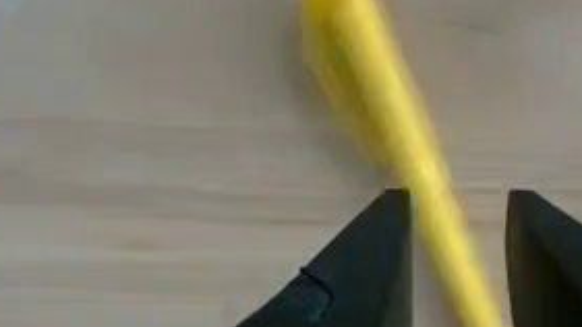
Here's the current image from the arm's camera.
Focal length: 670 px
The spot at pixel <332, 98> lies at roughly 15 centimetres from the camera.
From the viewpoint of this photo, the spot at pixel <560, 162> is 16 centimetres away.
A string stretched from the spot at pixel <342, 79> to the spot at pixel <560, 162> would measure 6 centimetres.
